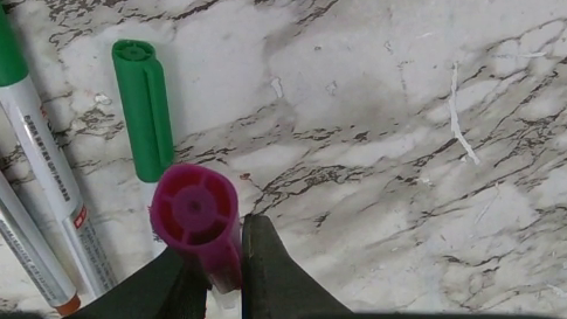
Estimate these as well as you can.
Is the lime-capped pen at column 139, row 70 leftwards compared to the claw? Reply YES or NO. YES
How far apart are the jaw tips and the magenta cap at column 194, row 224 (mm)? Something like 66mm.
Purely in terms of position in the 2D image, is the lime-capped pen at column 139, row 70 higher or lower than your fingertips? The lime-capped pen at column 139, row 70 is higher in the 2D image.
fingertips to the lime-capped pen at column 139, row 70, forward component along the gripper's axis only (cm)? The lime-capped pen at column 139, row 70: 2.3cm.
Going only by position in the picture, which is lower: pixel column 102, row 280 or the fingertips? In the picture, pixel column 102, row 280 appears lower than the fingertips.
